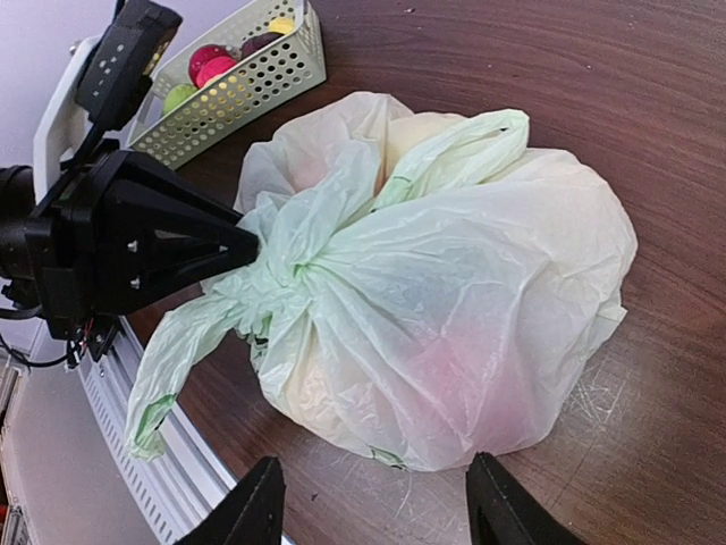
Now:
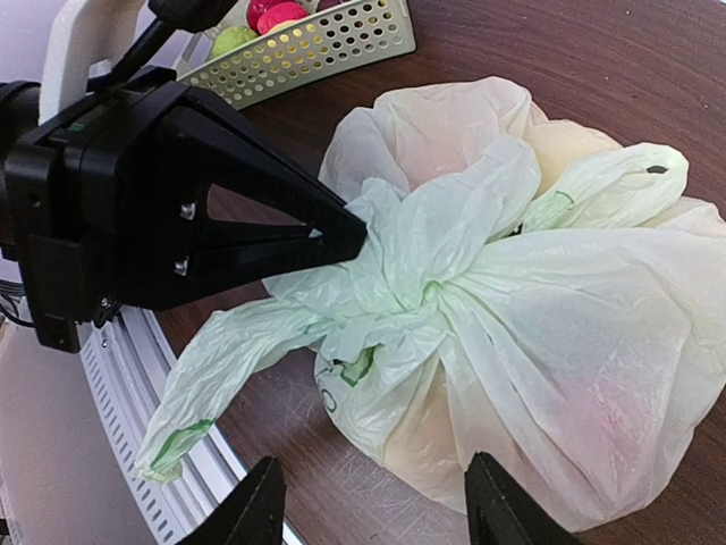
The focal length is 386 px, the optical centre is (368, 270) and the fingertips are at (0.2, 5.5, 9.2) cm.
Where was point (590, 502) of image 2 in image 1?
[447, 435]
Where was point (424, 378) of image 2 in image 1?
[303, 338]
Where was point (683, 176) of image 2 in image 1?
[523, 132]
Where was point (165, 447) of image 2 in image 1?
[142, 422]
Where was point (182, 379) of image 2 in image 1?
[147, 363]
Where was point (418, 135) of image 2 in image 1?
[301, 156]
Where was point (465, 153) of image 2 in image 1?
[328, 163]
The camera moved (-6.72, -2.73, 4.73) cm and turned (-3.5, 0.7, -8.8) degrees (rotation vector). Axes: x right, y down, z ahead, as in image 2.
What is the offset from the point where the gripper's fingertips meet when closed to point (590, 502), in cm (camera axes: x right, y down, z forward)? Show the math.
Same point in image 1: (447, 435)
Lens distortion: too large to triangulate
Estimated depth ≈ 10.7 cm
Right of the camera ≈ 8.1 cm
Down from the camera ≈ 8.5 cm
From the fingertips = (right, down, depth) − fingertips = (8.1, 8.5, 10.7) − (0.2, 5.5, 9.2) = (7.9, 3.0, 1.5) cm
Is that point where the fingertips would close? no
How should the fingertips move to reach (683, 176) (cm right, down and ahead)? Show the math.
Same point in image 1: (523, 132)
Lens distortion: too large to triangulate
Estimated depth ≈ 14.4 cm
Right of the camera ≈ 15.8 cm
Down from the camera ≈ -4.7 cm
From the fingertips = (right, down, depth) − fingertips = (15.8, -4.7, 14.4) − (0.2, 5.5, 9.2) = (15.6, -10.2, 5.2) cm
Is that point where the fingertips would close? no
